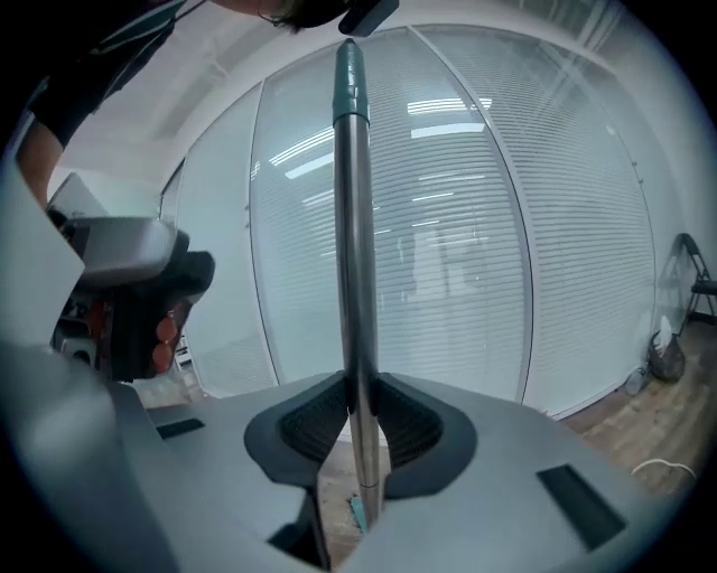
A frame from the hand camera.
What's the depth to point [226, 221]? Somewhere near 718 millimetres.
What's the depth to point [268, 225]? Somewhere near 647 millimetres.
What's the depth to point [424, 255]? Somewhere near 504 millimetres.
What's the depth to point [505, 289]? Somewhere near 440 millimetres.
What's the depth to point [418, 144]? Somewhere near 466 millimetres.
What's the depth to point [463, 264]? Somewhere near 474 millimetres.
